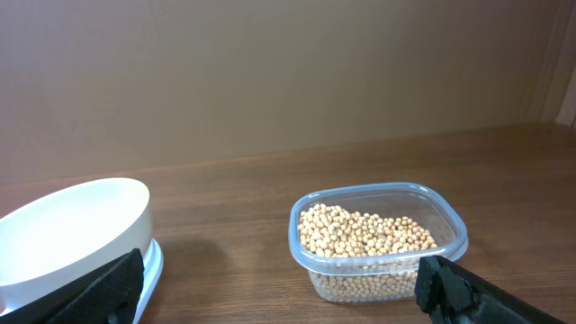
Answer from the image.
the surface at column 147, row 37 vs the surface at column 435, row 261 nearer:
surface at column 435, row 261
camera range to the surface at column 319, row 293 (cm):
29.1
the surface at column 435, row 261 distance from the surface at column 147, row 37 (cm):
59.3
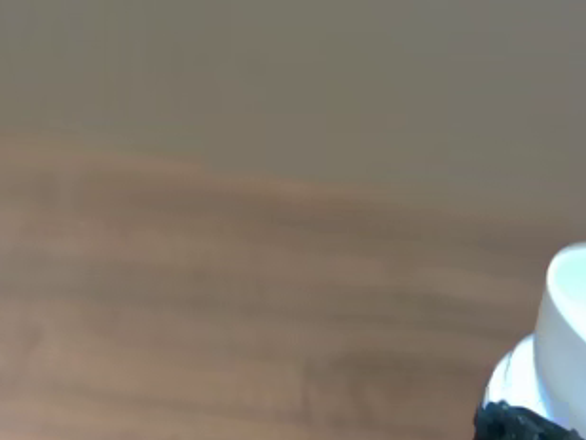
the surface at column 2, row 63 vs the surface at column 270, row 414 nearer:
surface at column 270, row 414
camera range to the surface at column 366, row 74 (cm):
59.2
the surface at column 514, row 363 distance from the surface at column 6, row 95 (cm):
48.2
